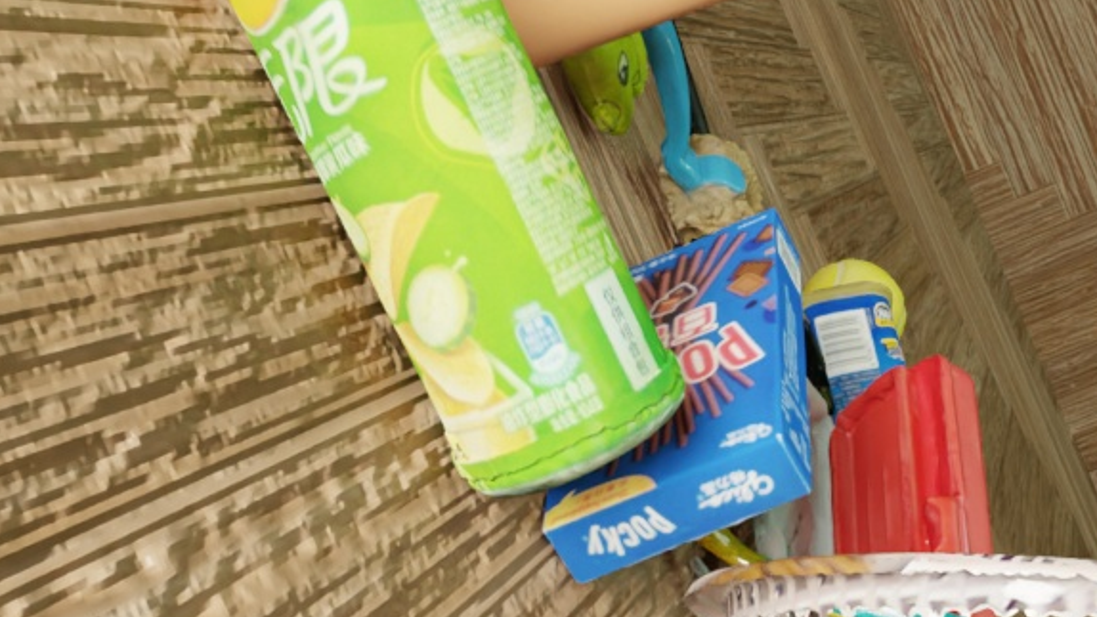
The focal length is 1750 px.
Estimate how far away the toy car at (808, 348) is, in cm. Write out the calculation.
Opposite edges: (659, 286), (831, 412)
Physical size: about 9.9 cm
Size in pixels = sqrt((831 - 659)^2 + (412 - 286)^2) = 213 px
Distance from the camera = focal length * physical size / size in pixels = 1750 * 9.9 / 213 = 81.3 cm
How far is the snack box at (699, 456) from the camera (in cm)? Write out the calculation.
Opposite edges: (774, 211), (574, 578)
Physical size: about 14.6 cm
Size in pixels = sqrt((774 - 574)^2 + (578 - 211)^2) = 418 px
Distance from the camera = focal length * physical size / size in pixels = 1750 * 14.6 / 418 = 61.1 cm
